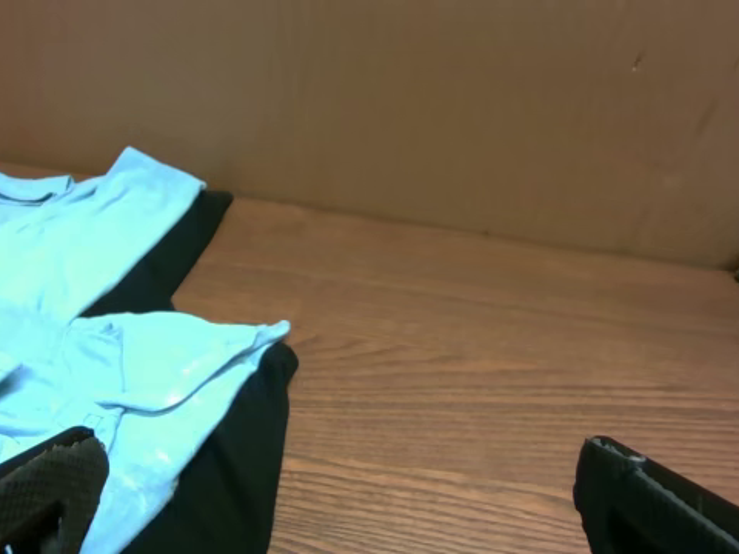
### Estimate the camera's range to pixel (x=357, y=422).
0.328 metres.

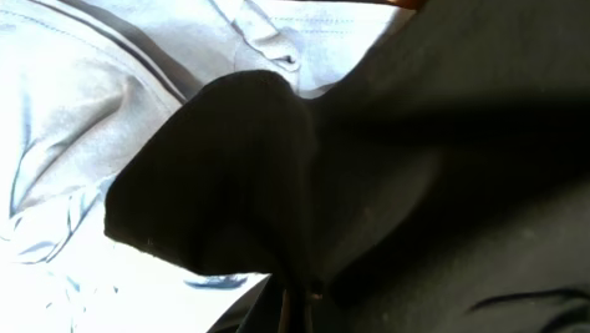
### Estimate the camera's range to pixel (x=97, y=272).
0.252 metres.

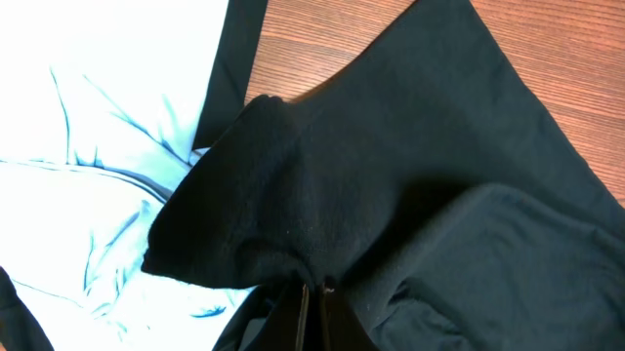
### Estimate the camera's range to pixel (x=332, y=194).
0.357 metres.

